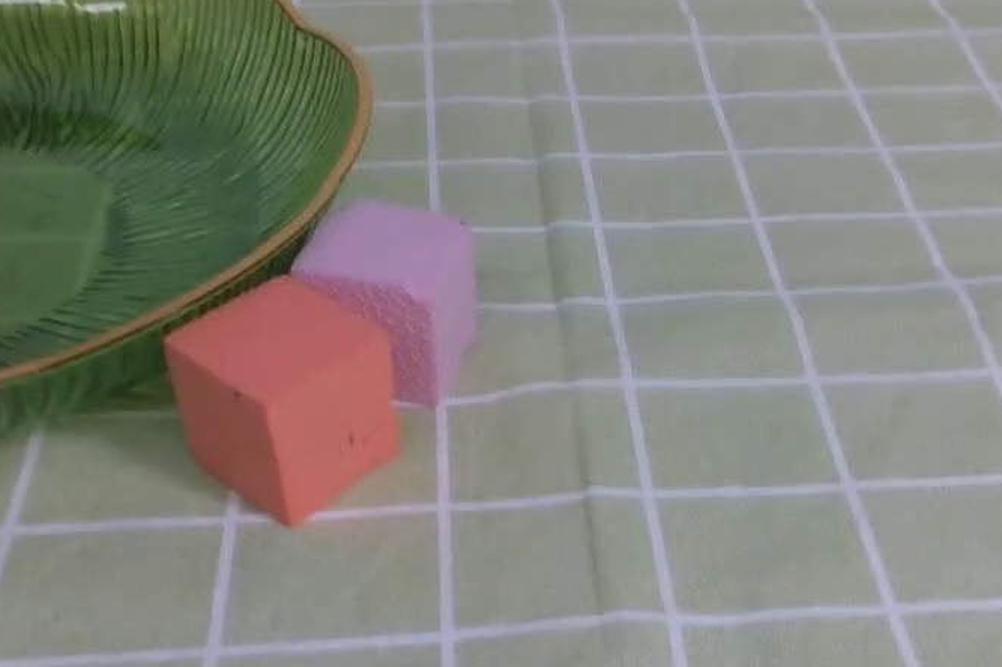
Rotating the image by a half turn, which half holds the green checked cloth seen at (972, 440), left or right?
left
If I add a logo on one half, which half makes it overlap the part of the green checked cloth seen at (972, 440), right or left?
right
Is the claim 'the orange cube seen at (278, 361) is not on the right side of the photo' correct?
yes
